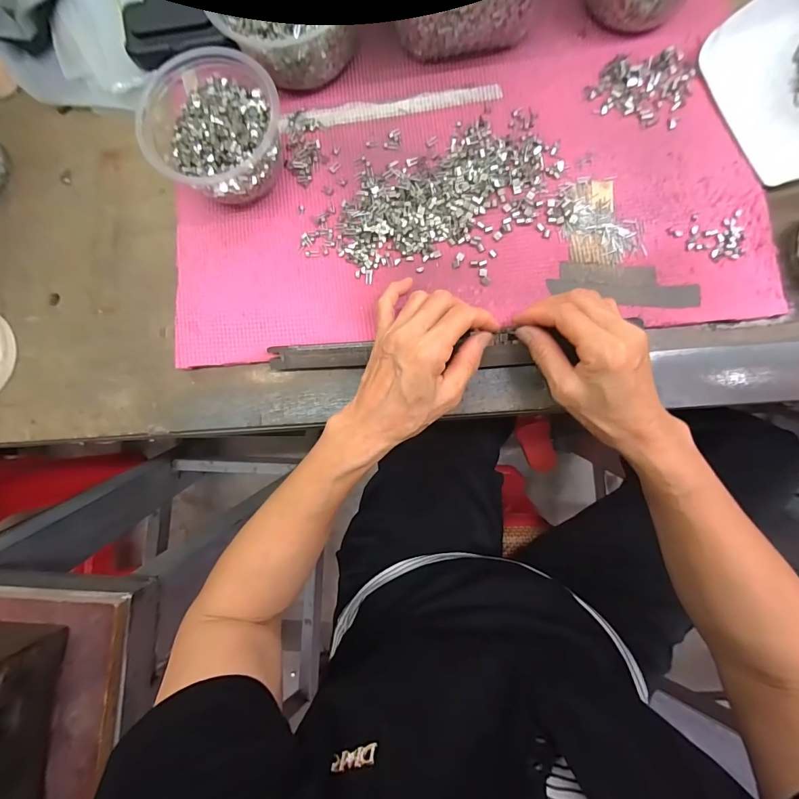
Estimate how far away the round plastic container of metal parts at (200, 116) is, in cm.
33.3
